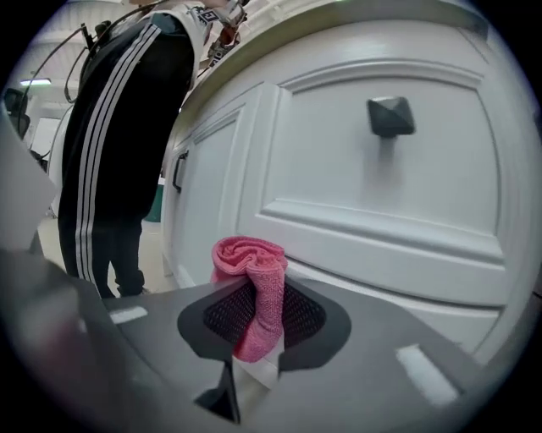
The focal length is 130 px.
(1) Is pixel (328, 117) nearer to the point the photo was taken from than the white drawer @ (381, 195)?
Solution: no
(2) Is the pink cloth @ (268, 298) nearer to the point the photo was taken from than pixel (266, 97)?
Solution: yes
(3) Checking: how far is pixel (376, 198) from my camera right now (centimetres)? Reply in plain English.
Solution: Pixel (376, 198) sits 7.4 cm from the camera.
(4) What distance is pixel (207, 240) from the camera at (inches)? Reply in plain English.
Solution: The z-distance from the camera to pixel (207, 240) is 8.3 in.
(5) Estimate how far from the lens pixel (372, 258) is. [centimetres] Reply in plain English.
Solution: In this image, the depth of pixel (372, 258) is roughly 7.2 cm.
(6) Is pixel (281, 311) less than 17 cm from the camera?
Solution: yes
